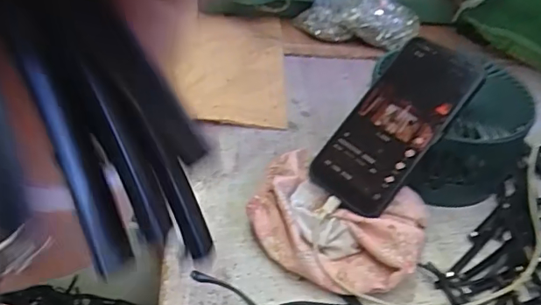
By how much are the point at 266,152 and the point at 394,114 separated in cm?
14.6

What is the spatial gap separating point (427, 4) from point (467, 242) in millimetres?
427

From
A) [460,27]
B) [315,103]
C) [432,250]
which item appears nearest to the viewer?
[432,250]

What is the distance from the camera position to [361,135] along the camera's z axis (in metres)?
0.467

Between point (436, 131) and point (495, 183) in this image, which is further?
point (495, 183)

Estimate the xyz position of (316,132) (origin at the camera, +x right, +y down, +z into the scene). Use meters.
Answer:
(0.051, -0.022, 0.577)

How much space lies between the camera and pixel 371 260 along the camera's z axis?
429 millimetres

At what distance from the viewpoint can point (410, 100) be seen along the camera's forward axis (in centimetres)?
46.1

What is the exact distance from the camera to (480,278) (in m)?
0.443

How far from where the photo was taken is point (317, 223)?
1.477 feet

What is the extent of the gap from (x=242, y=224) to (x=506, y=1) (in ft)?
1.360

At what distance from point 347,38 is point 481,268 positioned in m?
0.377

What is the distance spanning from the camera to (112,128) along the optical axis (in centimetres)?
10.2

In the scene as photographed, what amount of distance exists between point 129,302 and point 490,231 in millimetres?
856

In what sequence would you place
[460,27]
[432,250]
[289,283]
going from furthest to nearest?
[460,27] > [432,250] > [289,283]

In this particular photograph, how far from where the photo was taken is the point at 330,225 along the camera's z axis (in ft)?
1.473

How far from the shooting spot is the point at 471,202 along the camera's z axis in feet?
1.670

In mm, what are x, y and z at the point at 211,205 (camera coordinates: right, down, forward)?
(-55, 49, 482)

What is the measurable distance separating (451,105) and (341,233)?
143 millimetres

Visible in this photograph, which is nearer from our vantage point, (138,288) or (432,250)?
(432,250)

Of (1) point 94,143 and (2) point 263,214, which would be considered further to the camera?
(2) point 263,214

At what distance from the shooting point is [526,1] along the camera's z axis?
0.608 meters

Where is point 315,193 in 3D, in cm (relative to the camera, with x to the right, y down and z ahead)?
(4.1, 3.7, 47.3)
